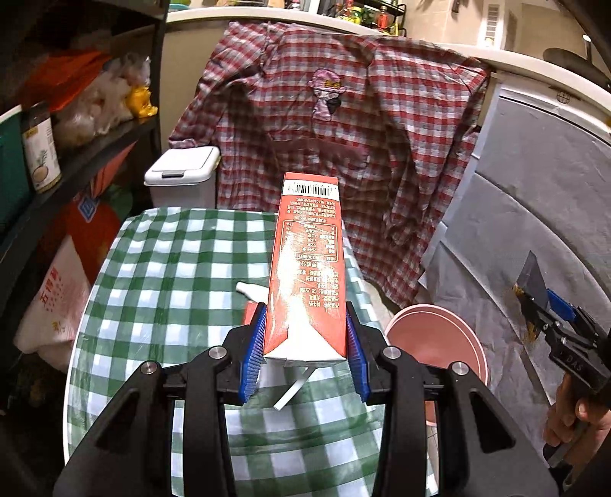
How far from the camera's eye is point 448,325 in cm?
41.7

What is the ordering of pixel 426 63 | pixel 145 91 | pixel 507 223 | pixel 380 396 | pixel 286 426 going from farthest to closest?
pixel 145 91
pixel 426 63
pixel 507 223
pixel 286 426
pixel 380 396

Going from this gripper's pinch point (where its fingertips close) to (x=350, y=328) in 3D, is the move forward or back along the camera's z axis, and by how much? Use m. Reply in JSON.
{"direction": "back", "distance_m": 0.034}

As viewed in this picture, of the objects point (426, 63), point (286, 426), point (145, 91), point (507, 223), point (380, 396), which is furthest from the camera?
point (145, 91)

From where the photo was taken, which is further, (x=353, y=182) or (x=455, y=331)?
(x=353, y=182)

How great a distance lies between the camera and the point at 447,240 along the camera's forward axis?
1.622ft

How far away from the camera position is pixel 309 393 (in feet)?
0.797

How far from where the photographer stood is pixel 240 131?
670 millimetres

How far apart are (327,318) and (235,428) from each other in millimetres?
207

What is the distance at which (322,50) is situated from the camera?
1.558 feet

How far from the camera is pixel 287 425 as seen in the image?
0.208m

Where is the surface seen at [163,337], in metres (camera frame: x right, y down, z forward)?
(-0.188, 0.117, 0.253)

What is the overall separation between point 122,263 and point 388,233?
0.648m

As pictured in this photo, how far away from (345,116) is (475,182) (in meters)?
0.380

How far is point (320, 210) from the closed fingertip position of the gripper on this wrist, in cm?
5.7

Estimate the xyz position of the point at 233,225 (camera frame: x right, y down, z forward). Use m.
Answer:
(-0.143, -0.046, 0.445)

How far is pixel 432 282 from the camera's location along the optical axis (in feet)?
1.764

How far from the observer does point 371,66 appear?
1.432 ft

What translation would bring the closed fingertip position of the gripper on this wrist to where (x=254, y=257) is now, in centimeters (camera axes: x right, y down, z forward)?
(-8.7, -2.0, 26.4)

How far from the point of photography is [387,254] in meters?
0.736

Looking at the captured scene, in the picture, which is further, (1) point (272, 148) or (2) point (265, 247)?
(1) point (272, 148)

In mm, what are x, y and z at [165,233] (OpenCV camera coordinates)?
(-268, -29, 391)

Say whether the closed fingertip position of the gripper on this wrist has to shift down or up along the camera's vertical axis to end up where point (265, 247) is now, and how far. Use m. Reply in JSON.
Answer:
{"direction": "up", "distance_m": 0.037}

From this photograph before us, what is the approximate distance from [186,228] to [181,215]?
0.043 m

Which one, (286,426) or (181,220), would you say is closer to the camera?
(286,426)

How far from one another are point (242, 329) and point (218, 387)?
0.031m
